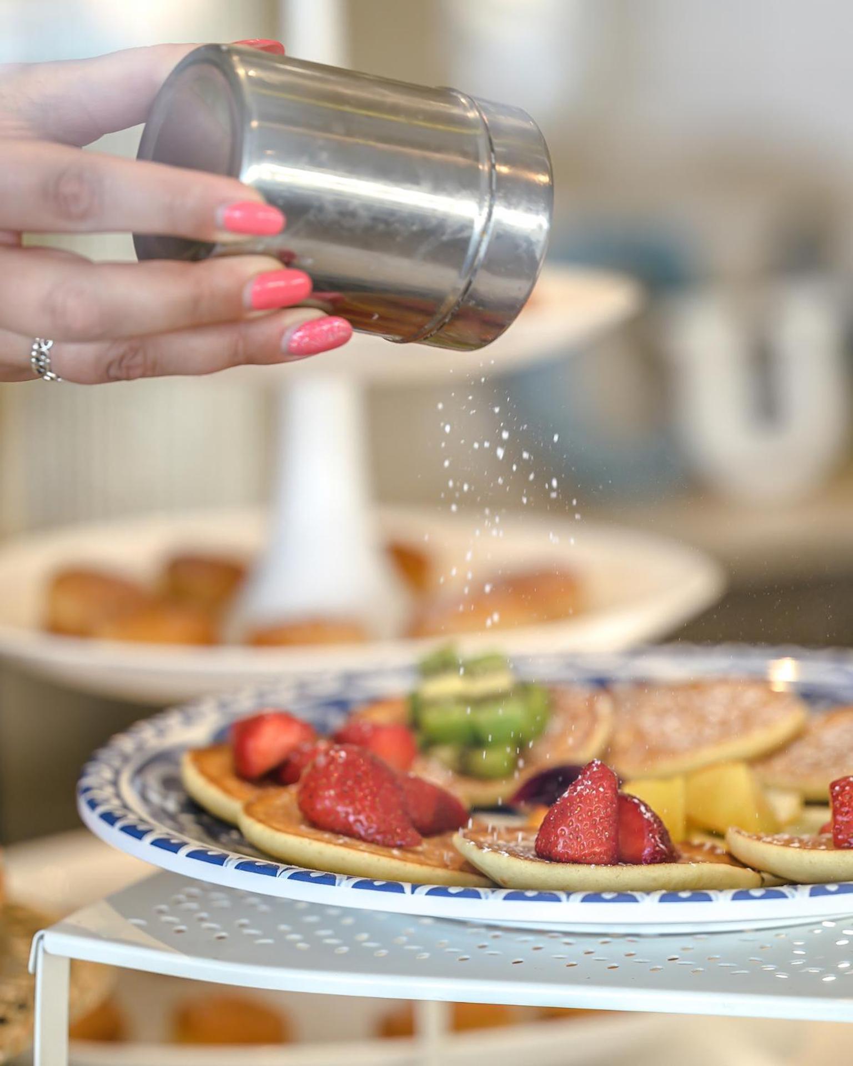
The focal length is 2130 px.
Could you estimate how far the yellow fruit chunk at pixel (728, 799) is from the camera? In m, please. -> The yellow fruit chunk at pixel (728, 799) sits about 0.58 m away.
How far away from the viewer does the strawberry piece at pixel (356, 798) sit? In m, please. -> About 0.55 m.
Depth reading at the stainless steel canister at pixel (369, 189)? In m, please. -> I'd estimate 0.48 m.
